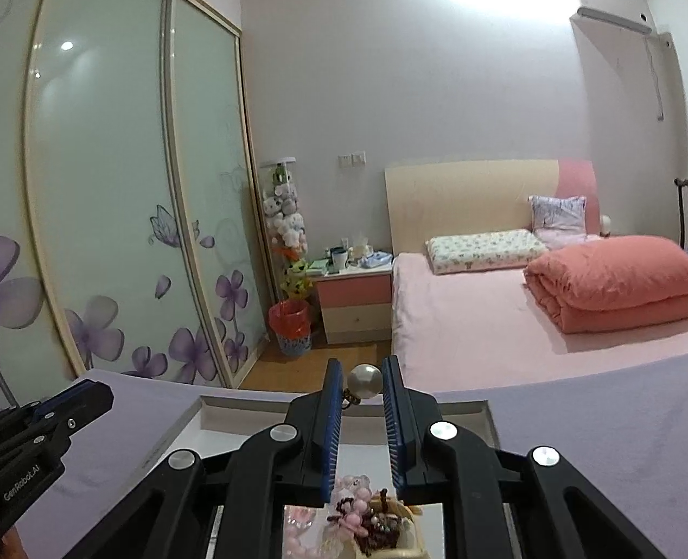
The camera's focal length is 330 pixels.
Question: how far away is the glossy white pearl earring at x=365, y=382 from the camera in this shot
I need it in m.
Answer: 0.116 m

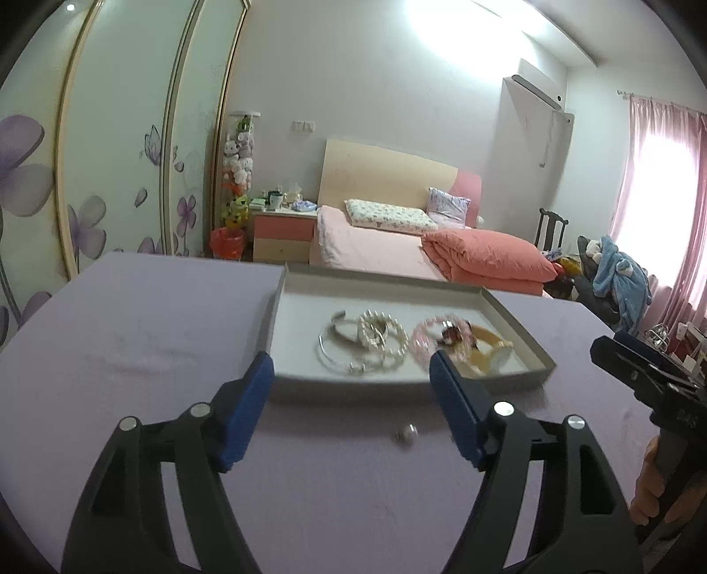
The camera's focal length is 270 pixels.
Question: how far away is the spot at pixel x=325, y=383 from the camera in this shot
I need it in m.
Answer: 0.198 m

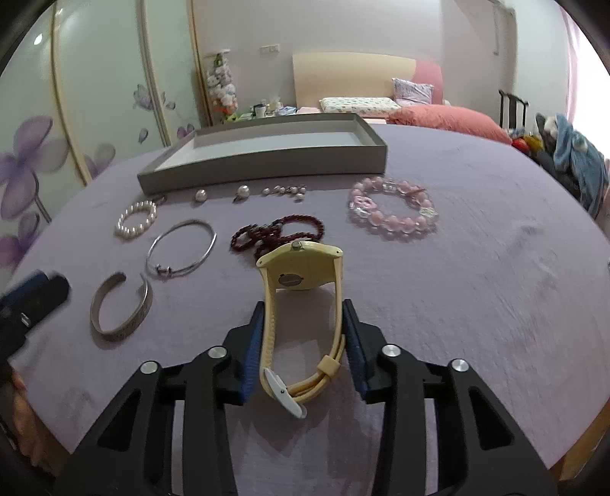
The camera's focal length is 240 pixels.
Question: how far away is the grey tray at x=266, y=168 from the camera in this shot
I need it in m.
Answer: 0.252 m

